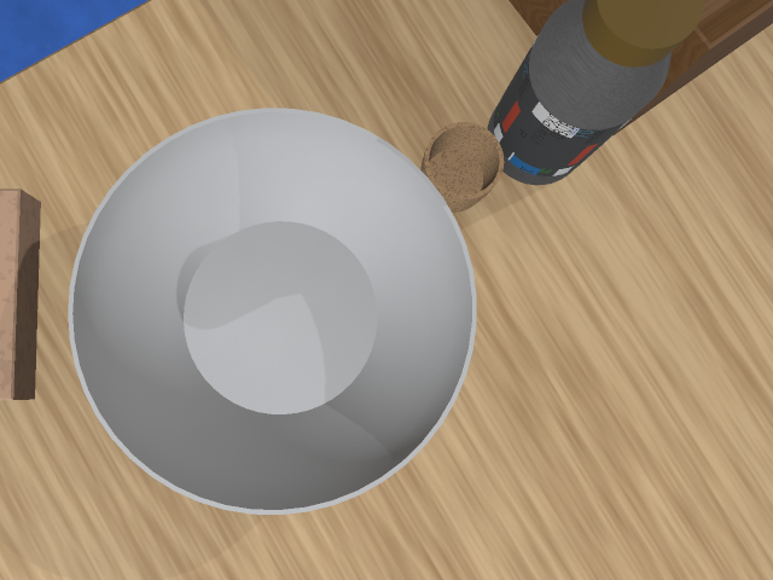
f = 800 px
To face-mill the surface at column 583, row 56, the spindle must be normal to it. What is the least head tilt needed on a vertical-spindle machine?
71°.
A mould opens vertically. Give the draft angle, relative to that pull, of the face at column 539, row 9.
0°.
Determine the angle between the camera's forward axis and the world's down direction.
8°.
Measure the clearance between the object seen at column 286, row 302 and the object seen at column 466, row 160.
0.014 m.
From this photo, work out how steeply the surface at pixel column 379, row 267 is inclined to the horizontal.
46°.
